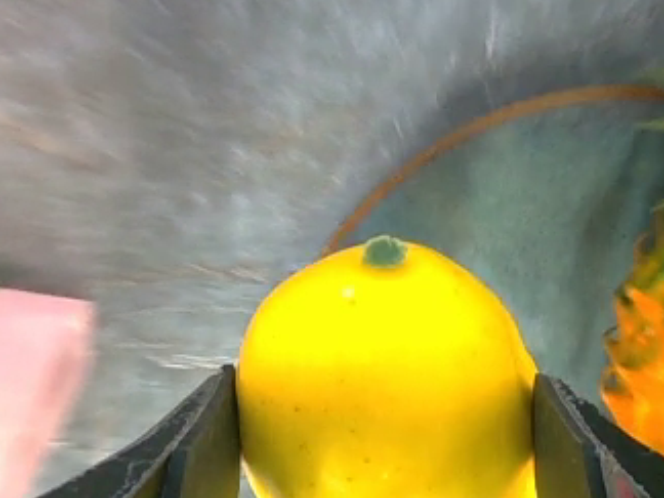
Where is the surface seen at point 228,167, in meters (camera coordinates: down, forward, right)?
(-0.025, 0.256, -0.032)

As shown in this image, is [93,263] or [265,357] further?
[93,263]

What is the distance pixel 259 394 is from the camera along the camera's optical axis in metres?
0.137

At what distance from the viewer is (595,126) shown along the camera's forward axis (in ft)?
0.764

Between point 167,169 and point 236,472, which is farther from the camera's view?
point 167,169

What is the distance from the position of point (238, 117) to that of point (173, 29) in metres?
0.032

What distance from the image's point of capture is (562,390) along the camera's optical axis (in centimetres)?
13.0

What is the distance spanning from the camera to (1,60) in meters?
0.245

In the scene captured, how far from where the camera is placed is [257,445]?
14.0 cm

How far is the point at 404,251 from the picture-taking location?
0.142 m

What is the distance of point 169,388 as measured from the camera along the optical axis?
274mm

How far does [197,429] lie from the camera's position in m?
0.115

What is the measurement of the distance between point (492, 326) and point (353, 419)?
30mm

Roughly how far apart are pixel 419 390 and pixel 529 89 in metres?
0.153

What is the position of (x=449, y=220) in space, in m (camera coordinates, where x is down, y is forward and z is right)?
(-0.009, 0.244, 0.036)

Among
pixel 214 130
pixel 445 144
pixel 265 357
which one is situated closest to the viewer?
pixel 265 357

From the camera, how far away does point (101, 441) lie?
279 mm

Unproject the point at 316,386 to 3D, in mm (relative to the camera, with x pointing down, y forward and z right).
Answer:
(22, 130, -2)

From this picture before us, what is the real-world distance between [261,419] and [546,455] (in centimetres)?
4.8

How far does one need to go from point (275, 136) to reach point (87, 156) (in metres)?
0.058

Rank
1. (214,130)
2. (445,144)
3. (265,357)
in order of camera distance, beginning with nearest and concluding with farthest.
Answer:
1. (265,357)
2. (445,144)
3. (214,130)

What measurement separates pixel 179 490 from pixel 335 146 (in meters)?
0.168

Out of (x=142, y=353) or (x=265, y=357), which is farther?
(x=142, y=353)
